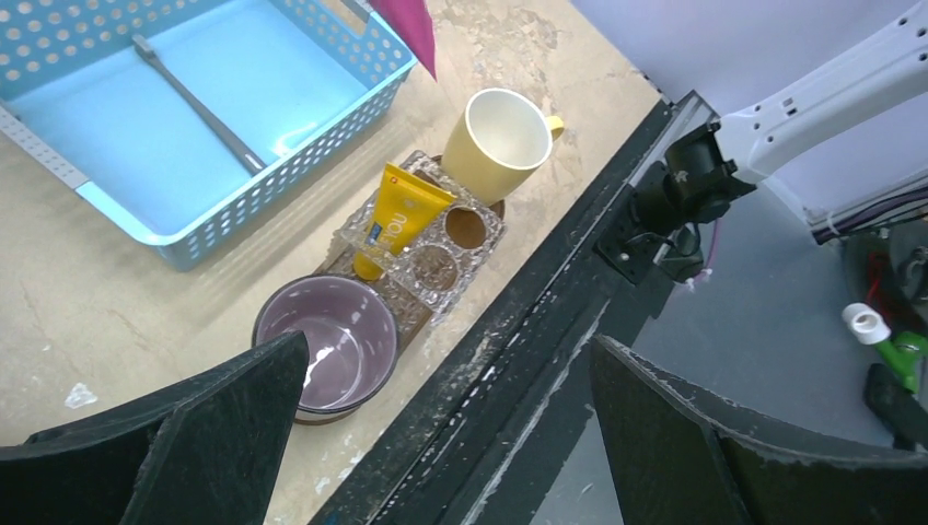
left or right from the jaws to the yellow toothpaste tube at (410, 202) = left
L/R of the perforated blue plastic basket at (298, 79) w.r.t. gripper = left
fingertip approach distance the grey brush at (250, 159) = 27.3 centimetres
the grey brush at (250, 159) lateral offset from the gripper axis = 19.2 centimetres left
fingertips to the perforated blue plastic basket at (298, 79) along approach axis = 38.3 centimetres
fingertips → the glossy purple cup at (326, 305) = 21.6 centimetres
